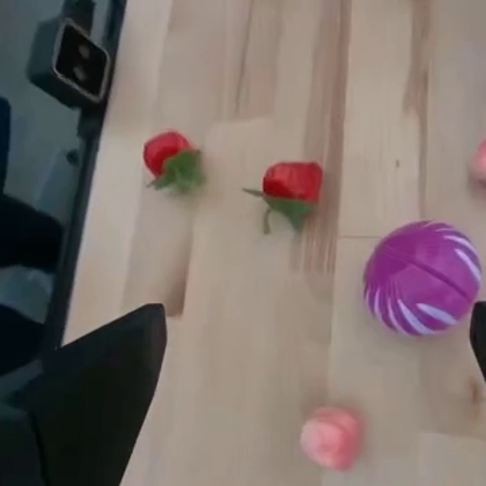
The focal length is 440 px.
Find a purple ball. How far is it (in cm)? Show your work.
Position in the image: (423, 276)
Opposite edges: (363, 278), (481, 278)
Size in the image = 481 - 363 = 118 px
Actual size ~ 4.9 cm
Distance = focal length * actual size / size in the image = 440 * 4.9 / 118 = 18.3 cm
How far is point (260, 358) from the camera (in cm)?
24.8
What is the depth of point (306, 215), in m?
0.258
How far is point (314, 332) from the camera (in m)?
0.240
